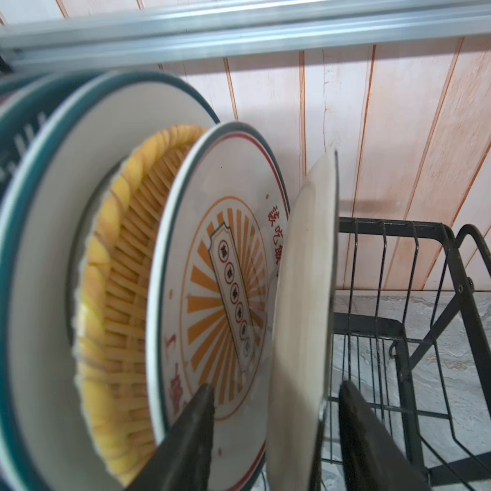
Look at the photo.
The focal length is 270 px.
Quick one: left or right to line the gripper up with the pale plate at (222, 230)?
left

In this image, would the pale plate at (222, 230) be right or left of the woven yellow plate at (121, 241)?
right

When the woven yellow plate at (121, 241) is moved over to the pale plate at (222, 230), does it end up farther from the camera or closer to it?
farther

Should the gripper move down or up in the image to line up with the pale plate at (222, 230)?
up

